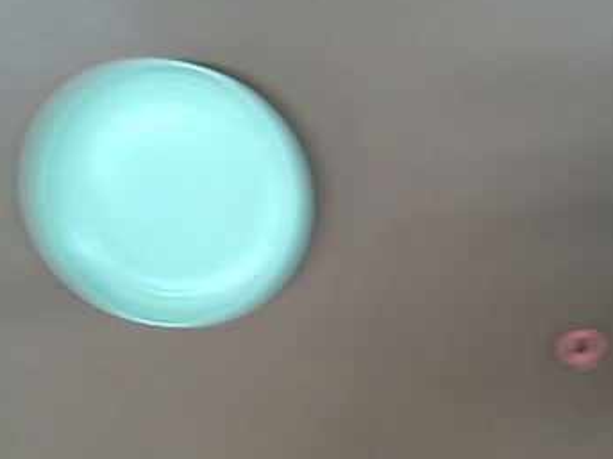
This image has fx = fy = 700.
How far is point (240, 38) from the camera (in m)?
0.49
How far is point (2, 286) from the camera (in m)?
0.55
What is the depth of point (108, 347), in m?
0.57
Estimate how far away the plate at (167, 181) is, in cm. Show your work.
Physical size: about 19.9 cm
Edges: (166, 59), (166, 325)
Apparent size = 325 - 59 = 266 px
Depth = focal length * physical size / apparent size = 700 * 19.9 / 266 = 52.4 cm
